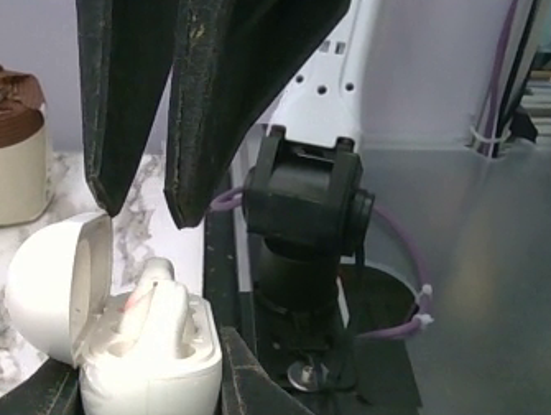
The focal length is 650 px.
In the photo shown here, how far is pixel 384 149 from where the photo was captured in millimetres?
778

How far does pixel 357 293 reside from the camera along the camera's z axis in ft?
1.842

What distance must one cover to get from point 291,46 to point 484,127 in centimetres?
65.8

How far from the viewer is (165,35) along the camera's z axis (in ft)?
0.507

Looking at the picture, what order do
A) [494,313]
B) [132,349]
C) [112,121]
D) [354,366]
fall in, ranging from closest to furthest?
1. [132,349]
2. [112,121]
3. [354,366]
4. [494,313]

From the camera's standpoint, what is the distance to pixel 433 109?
787mm

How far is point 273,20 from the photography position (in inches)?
6.37

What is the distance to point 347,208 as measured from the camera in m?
0.439

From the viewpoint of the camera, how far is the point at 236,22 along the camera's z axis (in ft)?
0.442

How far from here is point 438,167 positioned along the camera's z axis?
0.753 m

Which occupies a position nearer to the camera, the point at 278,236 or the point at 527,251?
the point at 278,236

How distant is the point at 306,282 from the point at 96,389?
398 millimetres

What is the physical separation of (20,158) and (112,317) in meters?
0.479

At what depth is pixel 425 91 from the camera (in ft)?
2.543

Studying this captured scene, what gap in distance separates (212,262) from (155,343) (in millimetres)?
467

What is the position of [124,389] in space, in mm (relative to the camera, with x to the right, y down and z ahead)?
(-26, 31, 107)

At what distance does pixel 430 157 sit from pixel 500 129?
8.4cm

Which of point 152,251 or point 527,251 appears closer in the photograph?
point 152,251

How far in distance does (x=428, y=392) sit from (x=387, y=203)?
0.817 feet

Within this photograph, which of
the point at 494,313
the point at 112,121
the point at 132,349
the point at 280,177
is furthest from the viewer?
the point at 494,313

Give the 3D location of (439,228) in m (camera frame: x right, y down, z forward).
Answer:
(0.157, 0.022, 0.654)

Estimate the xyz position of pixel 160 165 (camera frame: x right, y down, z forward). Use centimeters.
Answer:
(-12.8, -4.6, 71.0)

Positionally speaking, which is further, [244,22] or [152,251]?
[152,251]
